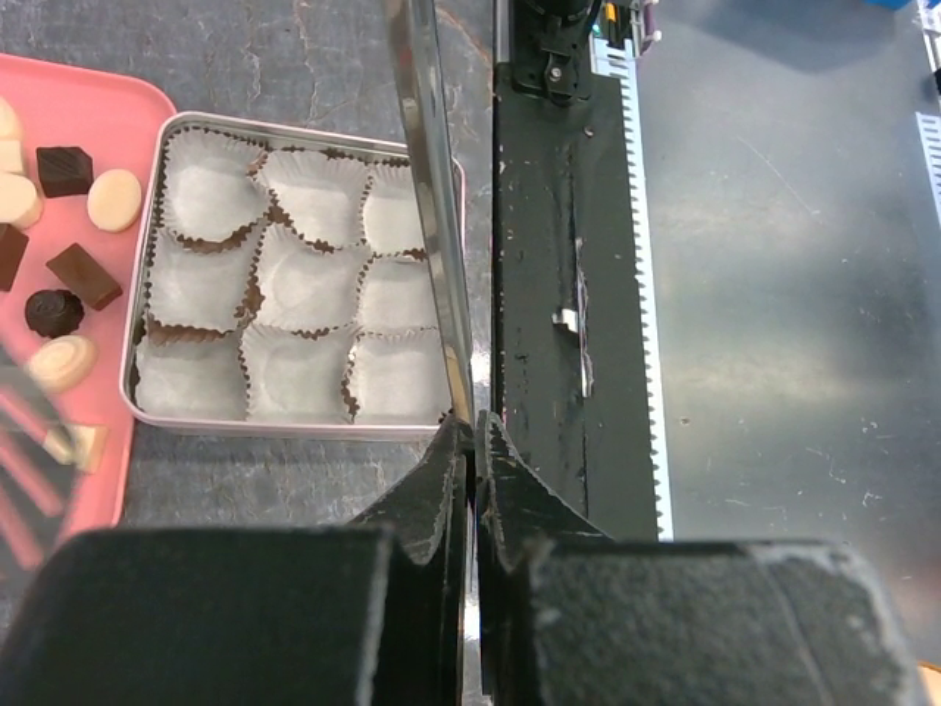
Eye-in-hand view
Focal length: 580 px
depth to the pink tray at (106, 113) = 0.371 m.
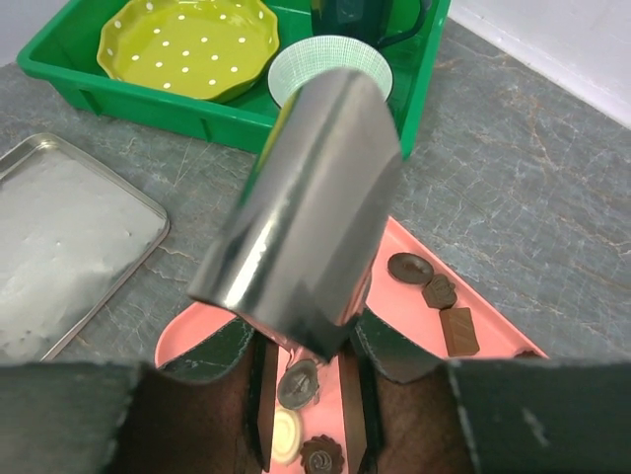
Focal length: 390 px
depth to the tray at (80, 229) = 0.340 m.
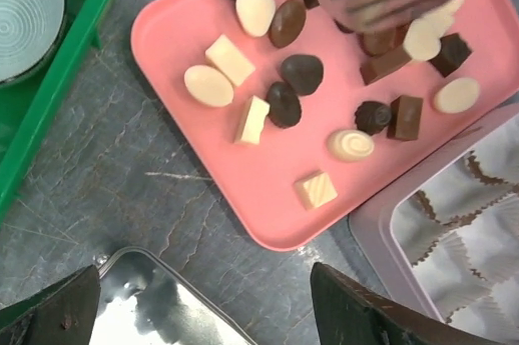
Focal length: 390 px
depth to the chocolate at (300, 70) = 0.303 m.
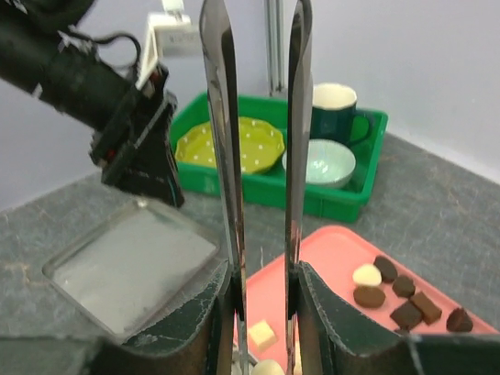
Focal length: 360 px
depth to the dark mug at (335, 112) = 0.549 m.
